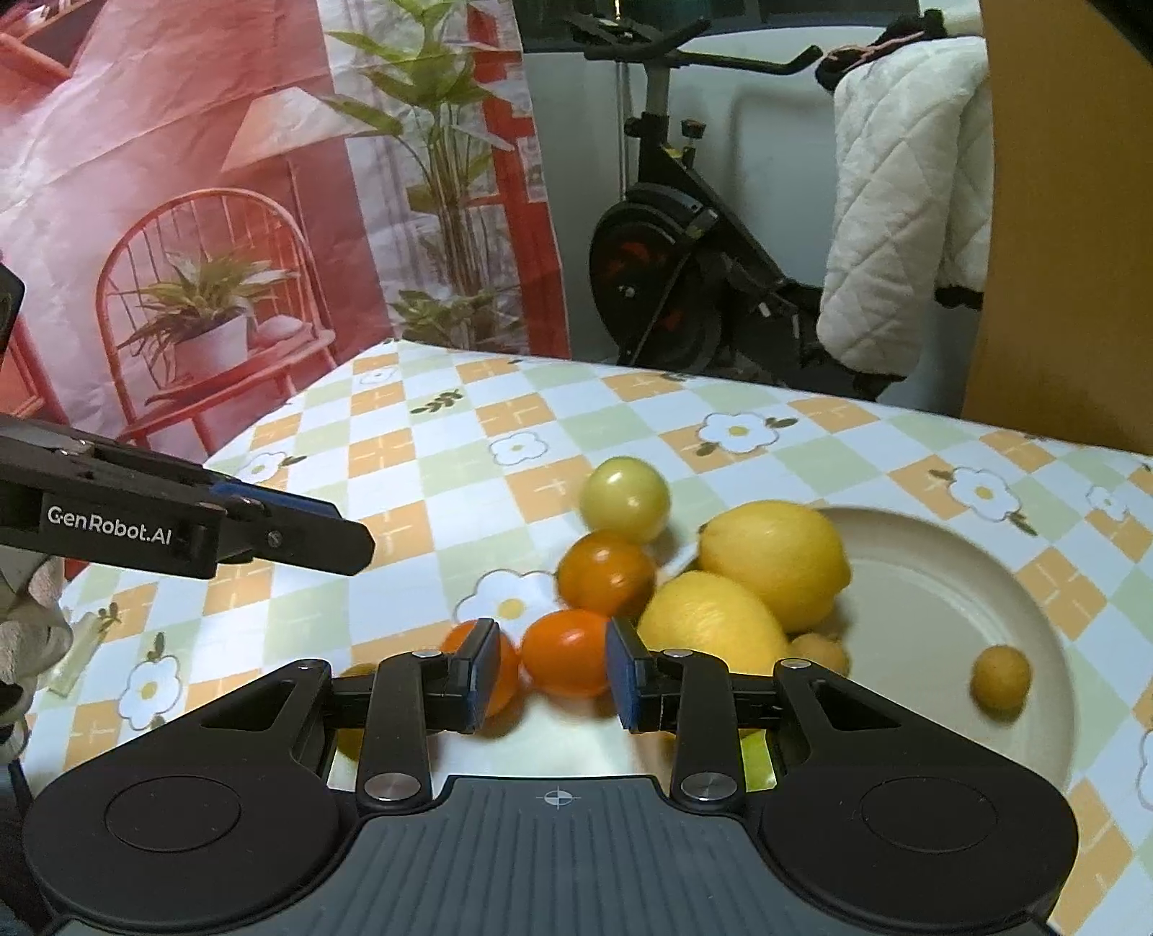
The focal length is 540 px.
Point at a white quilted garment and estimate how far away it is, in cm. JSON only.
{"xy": [914, 115], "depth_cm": 39.7}
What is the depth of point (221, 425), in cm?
83.9
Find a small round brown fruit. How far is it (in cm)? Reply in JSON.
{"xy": [994, 664], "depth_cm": 15.4}
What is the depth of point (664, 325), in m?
1.22
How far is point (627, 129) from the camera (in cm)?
98.5
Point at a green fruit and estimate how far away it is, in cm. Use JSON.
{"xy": [626, 492], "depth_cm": 25.9}
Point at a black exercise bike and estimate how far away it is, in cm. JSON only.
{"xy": [686, 290], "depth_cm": 111.0}
